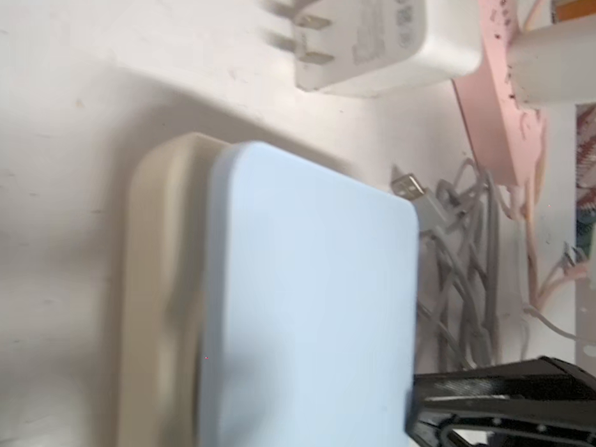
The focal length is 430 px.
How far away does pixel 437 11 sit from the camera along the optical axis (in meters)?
0.165

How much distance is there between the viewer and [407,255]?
7.79 inches

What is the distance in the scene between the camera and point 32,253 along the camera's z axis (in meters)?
0.098

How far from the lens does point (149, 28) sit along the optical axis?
0.130m

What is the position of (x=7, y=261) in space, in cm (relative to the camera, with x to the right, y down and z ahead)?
(-7.1, 0.8, 9.3)

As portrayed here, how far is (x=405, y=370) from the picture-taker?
0.197 metres

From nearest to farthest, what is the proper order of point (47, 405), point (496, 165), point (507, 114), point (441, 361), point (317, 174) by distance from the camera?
point (47, 405) → point (317, 174) → point (441, 361) → point (507, 114) → point (496, 165)

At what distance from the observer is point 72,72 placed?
0.358 ft

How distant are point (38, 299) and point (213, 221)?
48mm

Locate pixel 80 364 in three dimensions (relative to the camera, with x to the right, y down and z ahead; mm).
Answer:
(-59, 36, 105)

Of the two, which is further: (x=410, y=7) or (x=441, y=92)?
(x=441, y=92)

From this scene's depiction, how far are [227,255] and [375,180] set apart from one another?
152 millimetres

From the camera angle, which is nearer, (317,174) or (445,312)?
(317,174)

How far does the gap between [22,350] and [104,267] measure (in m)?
0.029

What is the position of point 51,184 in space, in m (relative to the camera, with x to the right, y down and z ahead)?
(-0.064, -0.010, 0.103)

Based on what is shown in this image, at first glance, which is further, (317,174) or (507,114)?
(507,114)

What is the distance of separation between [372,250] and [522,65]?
21.6 cm

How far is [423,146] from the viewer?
11.59 inches

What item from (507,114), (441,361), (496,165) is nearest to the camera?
(441,361)

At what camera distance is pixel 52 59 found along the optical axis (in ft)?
0.344

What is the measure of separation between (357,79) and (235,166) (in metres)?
0.089

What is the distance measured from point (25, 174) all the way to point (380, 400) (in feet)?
0.488

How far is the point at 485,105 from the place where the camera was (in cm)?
33.3
